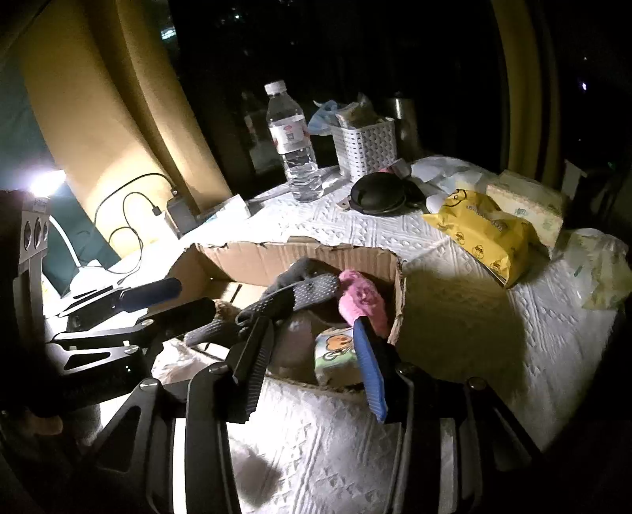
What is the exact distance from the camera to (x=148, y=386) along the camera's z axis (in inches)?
2.41

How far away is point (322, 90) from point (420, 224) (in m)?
0.349

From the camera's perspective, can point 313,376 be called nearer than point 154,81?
Yes

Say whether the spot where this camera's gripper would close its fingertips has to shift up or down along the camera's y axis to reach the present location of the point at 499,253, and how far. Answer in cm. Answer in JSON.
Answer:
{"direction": "up", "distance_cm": 4.1}

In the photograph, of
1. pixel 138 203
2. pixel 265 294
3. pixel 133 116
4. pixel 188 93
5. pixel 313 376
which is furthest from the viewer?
pixel 138 203

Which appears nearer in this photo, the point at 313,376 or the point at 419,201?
the point at 313,376

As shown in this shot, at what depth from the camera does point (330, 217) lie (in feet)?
1.287

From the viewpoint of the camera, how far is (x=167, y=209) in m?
0.373

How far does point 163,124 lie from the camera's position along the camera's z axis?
30.1 cm

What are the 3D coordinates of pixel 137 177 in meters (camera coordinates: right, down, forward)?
(-0.292, -0.133, 0.309)

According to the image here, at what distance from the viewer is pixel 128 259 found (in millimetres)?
433

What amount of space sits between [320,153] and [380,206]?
0.913 ft

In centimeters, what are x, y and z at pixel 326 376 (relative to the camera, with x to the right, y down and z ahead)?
(1.0, 8.3, 15.5)

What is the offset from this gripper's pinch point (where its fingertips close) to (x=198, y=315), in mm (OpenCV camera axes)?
(-73, 0, 9)

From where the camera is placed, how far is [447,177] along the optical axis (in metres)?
0.338

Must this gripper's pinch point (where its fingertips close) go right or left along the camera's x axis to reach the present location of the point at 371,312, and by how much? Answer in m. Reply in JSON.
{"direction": "right", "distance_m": 0.043}

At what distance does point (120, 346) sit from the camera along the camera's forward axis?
0.089 m

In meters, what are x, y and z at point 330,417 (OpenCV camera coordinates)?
(0.015, 0.140, 0.180)

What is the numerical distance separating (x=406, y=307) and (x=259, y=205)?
354 mm

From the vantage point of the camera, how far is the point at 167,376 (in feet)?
0.671

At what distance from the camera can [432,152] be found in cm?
47.4

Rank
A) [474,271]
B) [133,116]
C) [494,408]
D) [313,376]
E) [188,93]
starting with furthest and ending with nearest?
[188,93], [133,116], [474,271], [313,376], [494,408]

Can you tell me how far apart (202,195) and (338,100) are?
0.338m

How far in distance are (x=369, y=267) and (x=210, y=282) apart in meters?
0.227

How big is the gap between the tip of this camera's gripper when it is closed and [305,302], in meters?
0.079

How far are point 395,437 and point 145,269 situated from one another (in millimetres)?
492
